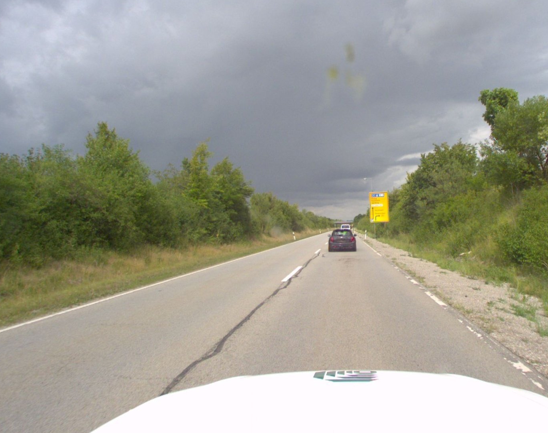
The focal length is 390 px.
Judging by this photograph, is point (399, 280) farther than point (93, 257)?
No

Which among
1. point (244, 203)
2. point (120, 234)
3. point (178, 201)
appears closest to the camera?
point (120, 234)

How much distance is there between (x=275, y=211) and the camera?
62488 mm

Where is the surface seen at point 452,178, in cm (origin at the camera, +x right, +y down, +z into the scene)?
(1275, -266, 2571)

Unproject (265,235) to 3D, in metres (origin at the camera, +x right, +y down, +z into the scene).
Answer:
(-0.65, 2.35, 49.47)

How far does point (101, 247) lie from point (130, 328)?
12.1 metres

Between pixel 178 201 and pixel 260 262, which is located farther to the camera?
pixel 178 201

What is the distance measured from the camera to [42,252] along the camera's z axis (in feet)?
46.1

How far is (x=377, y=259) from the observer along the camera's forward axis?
17.1m

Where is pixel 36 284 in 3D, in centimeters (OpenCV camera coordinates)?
(-661, 193, 1238)

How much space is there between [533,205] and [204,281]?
1154 centimetres

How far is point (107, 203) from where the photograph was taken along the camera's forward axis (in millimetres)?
17683

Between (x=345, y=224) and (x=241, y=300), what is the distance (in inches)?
2572

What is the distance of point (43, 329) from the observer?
22.3 ft

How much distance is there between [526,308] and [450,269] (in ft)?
23.2

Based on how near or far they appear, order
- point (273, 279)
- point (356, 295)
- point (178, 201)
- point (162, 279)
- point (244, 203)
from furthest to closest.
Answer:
point (244, 203)
point (178, 201)
point (162, 279)
point (273, 279)
point (356, 295)

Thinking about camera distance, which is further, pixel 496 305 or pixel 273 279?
pixel 273 279

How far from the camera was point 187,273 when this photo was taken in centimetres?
1432

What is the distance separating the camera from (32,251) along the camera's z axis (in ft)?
44.2

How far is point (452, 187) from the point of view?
25.9 m

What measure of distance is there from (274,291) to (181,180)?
25536 mm

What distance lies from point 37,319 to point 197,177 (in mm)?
23341

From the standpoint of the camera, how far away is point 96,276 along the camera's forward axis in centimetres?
1433
